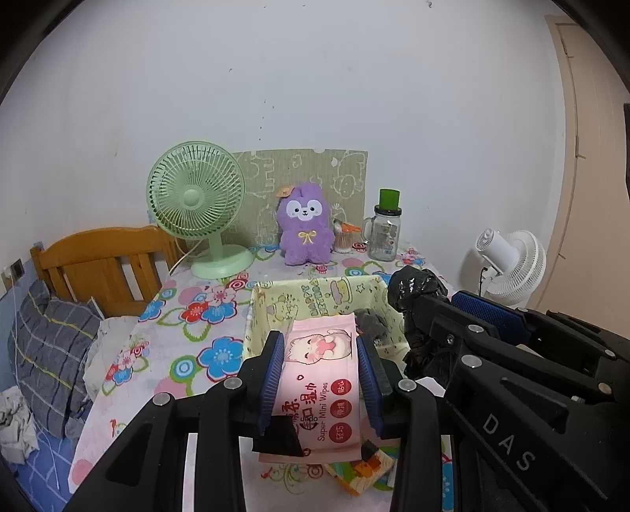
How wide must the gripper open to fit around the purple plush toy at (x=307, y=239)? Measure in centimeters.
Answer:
12.7cm wide.
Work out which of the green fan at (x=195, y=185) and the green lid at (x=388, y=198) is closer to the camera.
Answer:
The green fan is nearer.
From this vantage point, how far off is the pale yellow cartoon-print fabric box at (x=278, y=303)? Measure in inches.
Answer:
The depth is 14.3in.
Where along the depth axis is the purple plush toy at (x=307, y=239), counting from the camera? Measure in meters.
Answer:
Estimated at 0.586m.
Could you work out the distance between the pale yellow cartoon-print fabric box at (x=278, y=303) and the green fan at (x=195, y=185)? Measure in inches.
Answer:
Close to 11.0in.
